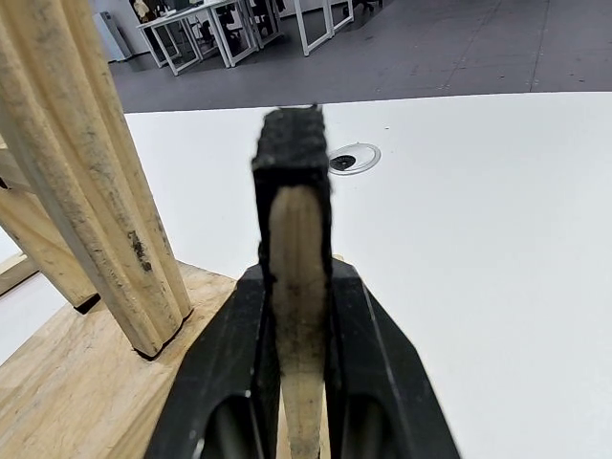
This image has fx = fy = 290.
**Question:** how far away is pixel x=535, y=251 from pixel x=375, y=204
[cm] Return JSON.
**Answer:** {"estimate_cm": 11.7}

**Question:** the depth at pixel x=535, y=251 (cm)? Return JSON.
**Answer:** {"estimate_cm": 18.4}

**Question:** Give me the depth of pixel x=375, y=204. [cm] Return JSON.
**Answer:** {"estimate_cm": 25.5}

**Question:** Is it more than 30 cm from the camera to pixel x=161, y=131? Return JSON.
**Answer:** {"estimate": true}

